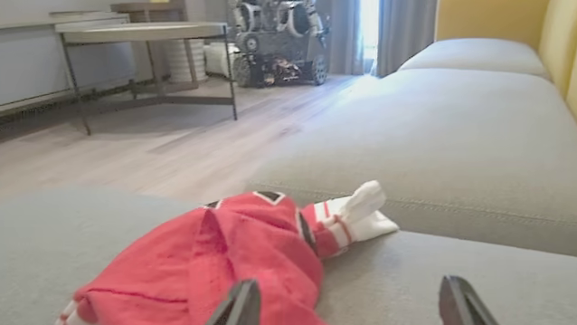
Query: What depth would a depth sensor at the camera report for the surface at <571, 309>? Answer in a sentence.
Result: The surface at <571, 309> sits about 27.4 centimeters away.
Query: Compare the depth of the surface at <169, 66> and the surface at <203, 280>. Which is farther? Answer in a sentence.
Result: I think the surface at <169, 66>.
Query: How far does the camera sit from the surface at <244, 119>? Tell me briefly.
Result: Maybe 250.5 centimeters.
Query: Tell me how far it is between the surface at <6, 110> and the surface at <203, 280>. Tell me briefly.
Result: 243.6 centimeters or so.
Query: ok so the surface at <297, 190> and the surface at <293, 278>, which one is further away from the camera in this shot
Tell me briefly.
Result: The surface at <297, 190>.
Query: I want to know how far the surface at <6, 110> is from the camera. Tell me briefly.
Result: Close to 230.6 centimeters.
